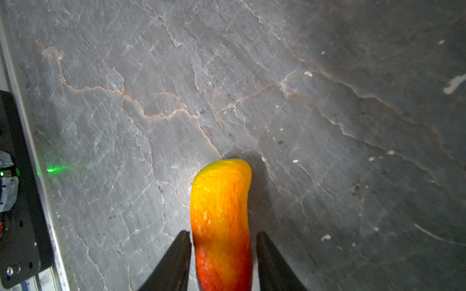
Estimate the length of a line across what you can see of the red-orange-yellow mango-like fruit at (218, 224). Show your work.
Real size ≈ 3.1 cm
Edge pixels: (191, 225), (248, 224)
Size in the image = √((248 − 191)² + (225 − 224)²) = 57 px
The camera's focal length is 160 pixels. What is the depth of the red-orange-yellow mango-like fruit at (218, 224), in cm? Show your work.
Depth = focal length × real size / size in the image = 160 × 3.1 / 57 = 8.7 cm
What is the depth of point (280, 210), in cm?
10.7
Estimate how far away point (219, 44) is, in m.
0.123
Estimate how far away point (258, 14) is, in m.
0.116
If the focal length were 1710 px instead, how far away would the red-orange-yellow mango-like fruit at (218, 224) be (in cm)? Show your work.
Depth = focal length × real size / size in the image = 1710 × 3.1 / 57 = 93.0 cm
